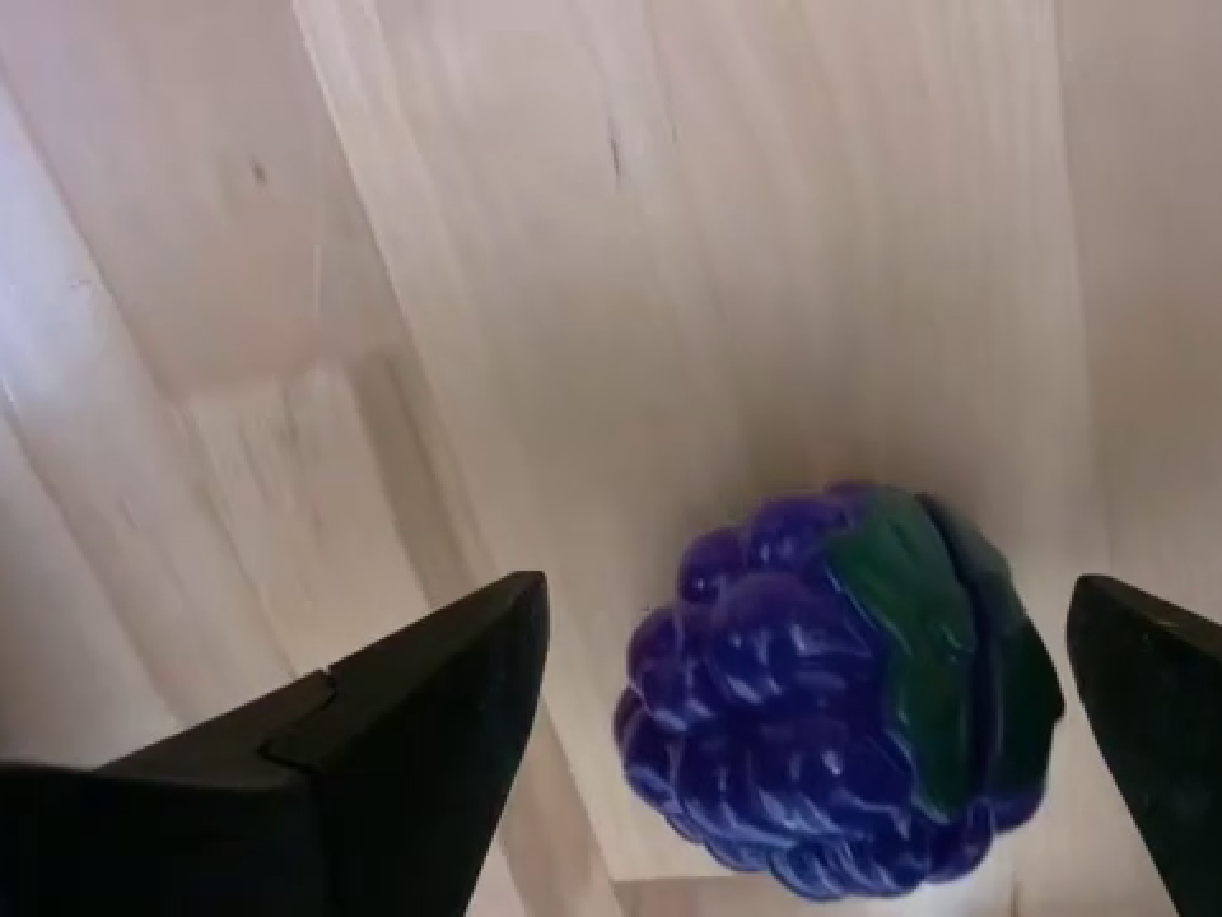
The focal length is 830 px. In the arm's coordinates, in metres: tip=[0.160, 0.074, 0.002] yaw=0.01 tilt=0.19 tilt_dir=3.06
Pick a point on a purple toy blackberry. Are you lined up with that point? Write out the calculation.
Purple toy blackberry: at (836, 689)
Spot straight below the gripper: (814, 610)
Gap right in the picture ≈ 0.005 m
Gap up in the picture ≈ 0.005 m (as if seen from straight overhead; perspective puts the point's pixel below the landing spot)
Picture right, in the arm's axes = (cos(yaw), sin(yaw)) = (cos(0.01), sin(0.01)) = (1.000, 0.010)
Picture up, in the arm's axes = (-sin(yaw), cos(yaw)) = (-0.010, 1.000)
Move = gap right × picture right + gap up × picture up = 0.005 × (1.000, 0.010) + 0.005 × (-0.010, 1.000) = (0.005, 0.005) m
Goal = tip + move = (0.160, 0.074) + (0.005, 0.005) = (0.165, 0.079) m
Distance to move = √(0.005² + 0.005²) = 0.007 m
Lined up (within 0.02 m)? 0.007 < 0.02, so yes
